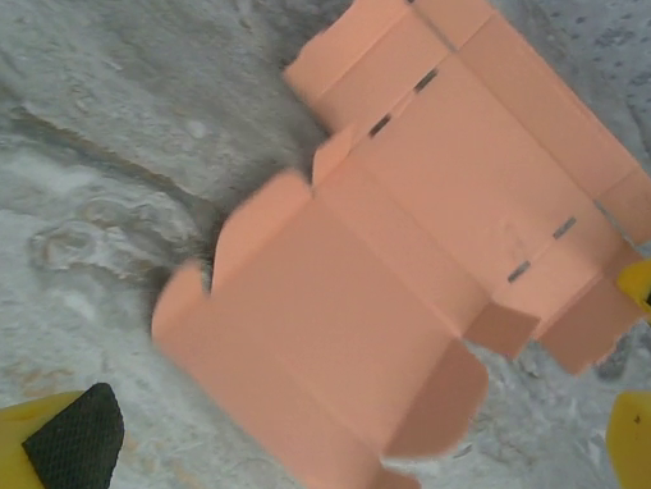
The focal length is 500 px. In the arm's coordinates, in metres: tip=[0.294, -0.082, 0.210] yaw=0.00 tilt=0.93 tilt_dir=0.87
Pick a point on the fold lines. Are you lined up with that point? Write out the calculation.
Fold lines: pixel (439, 238)
Going straight down, the gripper lands at: (92, 370)
Error right in the picture ≈ 0.212 m
Error up in the picture ≈ 0.085 m
Picture right, in the arm's axes = (cos(yaw), sin(yaw)) = (cos(0.00), sin(0.00)) = (1.000, 0.000)
Picture up, in the arm's axes = (-sin(yaw), cos(yaw)) = (0.000, 1.000)
Move = error right * picture right + error up * picture up = 0.212 * (1.000, 0.000) + 0.085 * (0.000, 1.000) = (0.212, 0.085) m
Target = tip + move = (0.294, -0.082) + (0.212, 0.085) = (0.506, 0.003) m
Distance to move = sqrt(0.212^2 + 0.085^2) = 0.228 m
Lined up (within 0.02 m)? 0.228 >= 0.02, so no
